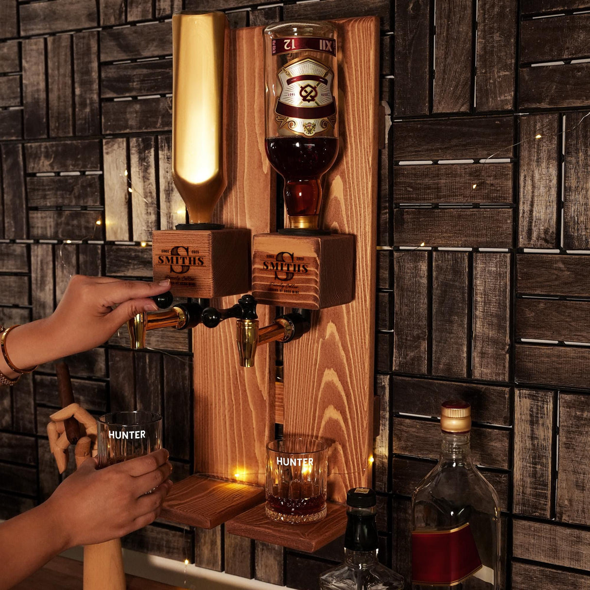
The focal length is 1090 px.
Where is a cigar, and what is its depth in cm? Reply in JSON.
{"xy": [66, 400], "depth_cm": 147.8}
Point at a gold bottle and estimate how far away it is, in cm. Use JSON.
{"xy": [199, 110], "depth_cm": 134.9}
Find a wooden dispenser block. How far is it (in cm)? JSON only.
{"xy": [303, 270], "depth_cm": 125.6}
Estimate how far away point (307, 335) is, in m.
1.37
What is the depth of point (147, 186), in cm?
150.6
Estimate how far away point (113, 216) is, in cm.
153.6
